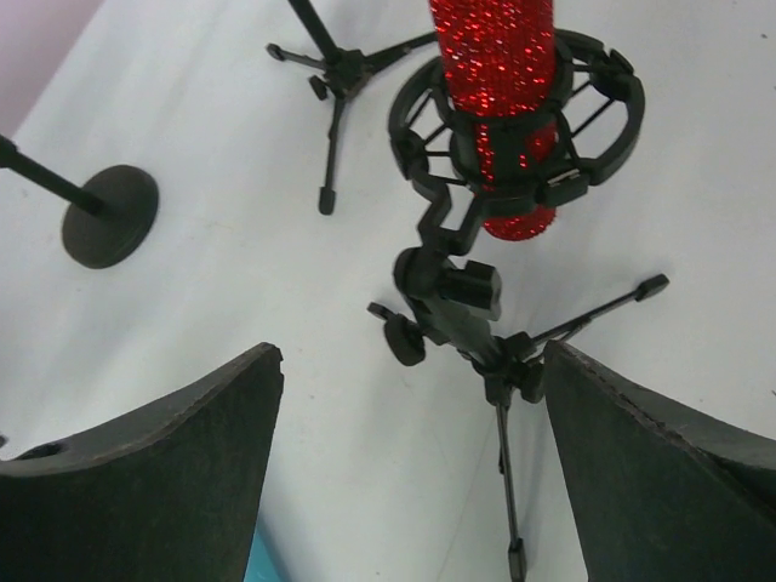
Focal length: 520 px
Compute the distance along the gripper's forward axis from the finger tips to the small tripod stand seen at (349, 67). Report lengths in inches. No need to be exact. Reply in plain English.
Looks like 13 in.
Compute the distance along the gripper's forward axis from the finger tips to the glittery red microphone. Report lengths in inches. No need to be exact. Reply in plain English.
Looks like 3 in.
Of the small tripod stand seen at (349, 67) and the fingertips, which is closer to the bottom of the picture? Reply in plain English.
The fingertips are closer to the bottom edge than the small tripod stand seen at (349, 67).
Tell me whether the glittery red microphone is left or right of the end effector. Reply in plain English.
The glittery red microphone? right.
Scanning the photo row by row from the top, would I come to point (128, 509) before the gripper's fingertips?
No.
